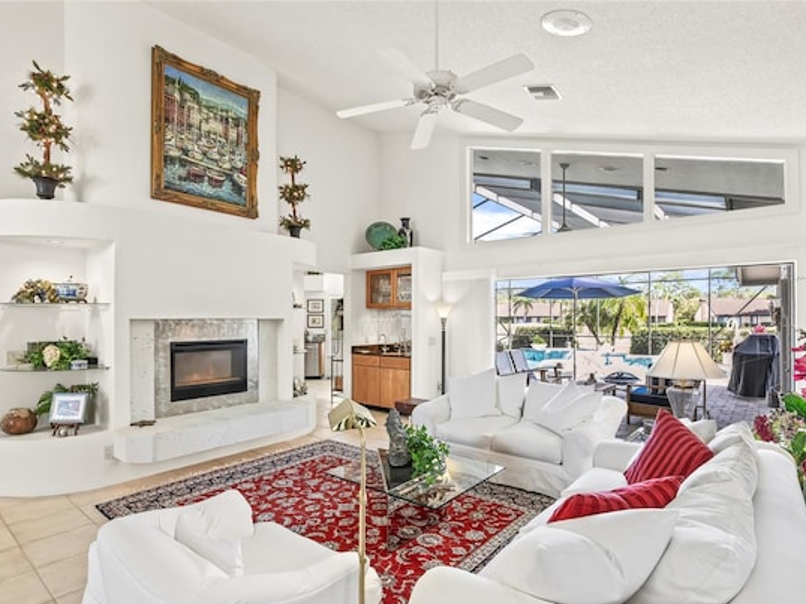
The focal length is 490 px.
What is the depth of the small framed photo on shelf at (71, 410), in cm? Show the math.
Opposite edges: (50, 408), (87, 408)
Actual size ≈ 30.8 cm
Size in pixels = 87 - 50 = 37 px
Depth = focal length · actual size / size in pixels = 490 · 30.8 / 37 = 407.9 cm
